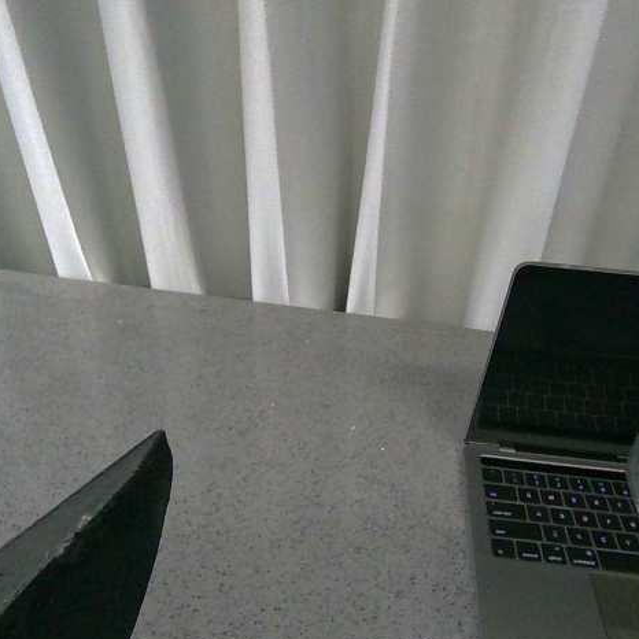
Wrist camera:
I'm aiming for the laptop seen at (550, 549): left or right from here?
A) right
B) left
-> A)
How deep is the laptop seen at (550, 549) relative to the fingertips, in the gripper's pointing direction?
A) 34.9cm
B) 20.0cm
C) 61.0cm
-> B)
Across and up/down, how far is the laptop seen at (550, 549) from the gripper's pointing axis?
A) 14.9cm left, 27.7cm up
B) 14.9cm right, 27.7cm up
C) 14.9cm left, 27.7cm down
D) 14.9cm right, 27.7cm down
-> D)
